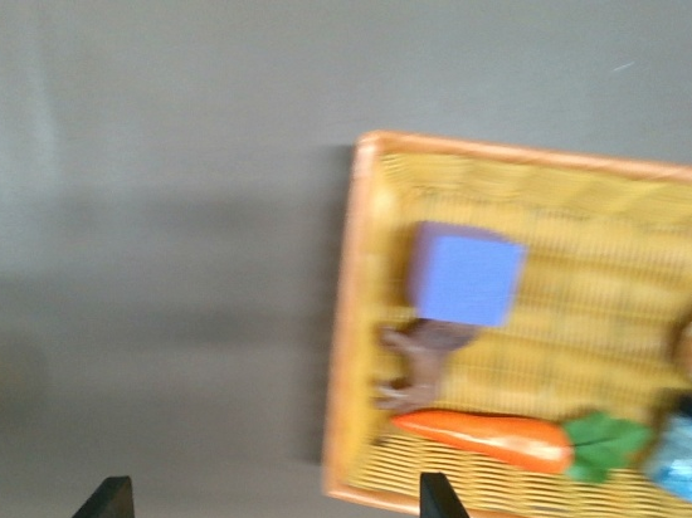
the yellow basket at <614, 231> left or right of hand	right
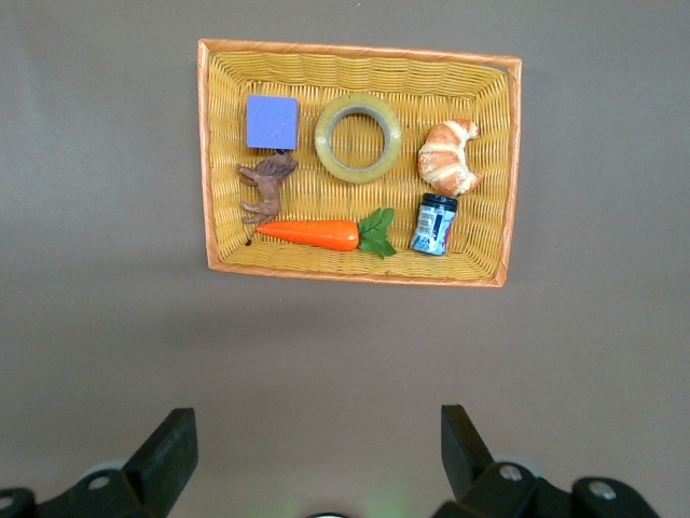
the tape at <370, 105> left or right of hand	right
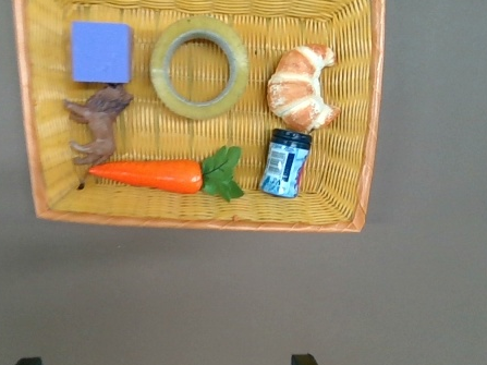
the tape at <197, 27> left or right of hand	right
